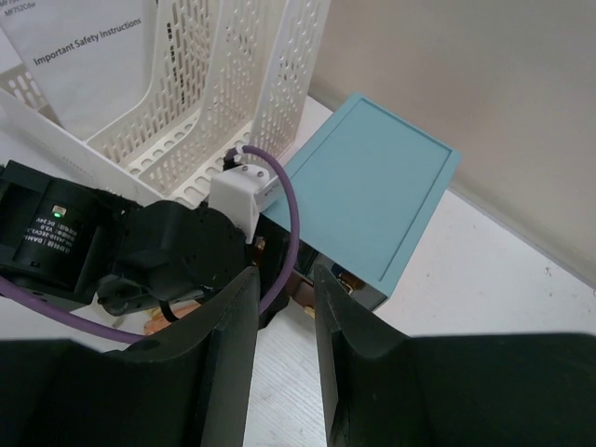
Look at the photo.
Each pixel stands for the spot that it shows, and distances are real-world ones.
Pixel column 532, row 185 lies at a distance from pixel column 171, row 121 of about 22.2 inches.
Seen from the camera, pixel column 171, row 121 lies at a depth of 22.5 inches.
Relative to pixel column 100, row 28, pixel column 532, row 185 is further back by 5.3 inches.
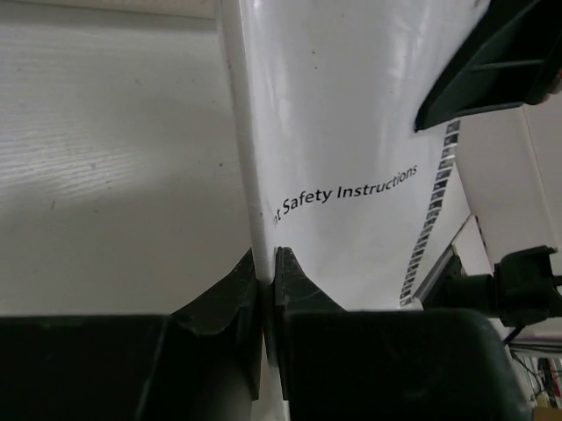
Pixel column 412, row 64 lies at a distance from pixel column 514, row 148 of about 26.4 inches.
Seen from the camera, pixel column 487, row 247 lies at a depth of 29.7 inches.
Relative to pixel column 380, row 333, pixel column 233, row 148 is further back by 8.9 inches.
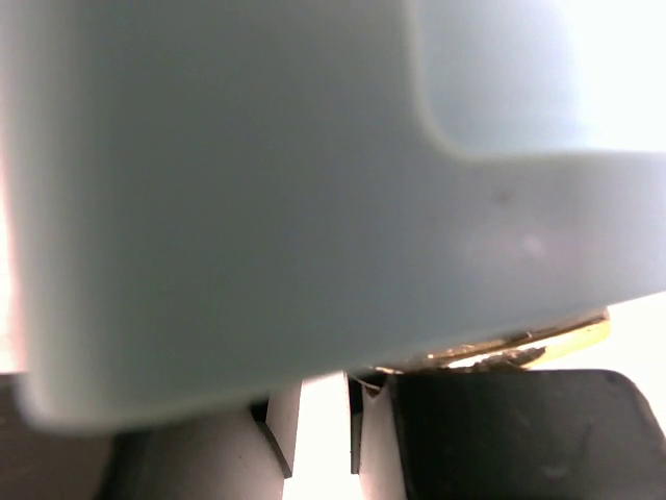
Pixel column 311, row 401 lies at a distance from pixel column 252, row 470 of about 4.1 inches.
Seen from the camera, pixel column 184, row 445 lies at a depth of 1.7 inches.
Relative to pixel column 380, row 463, pixel column 311, row 401 is further back by 4.9 inches.
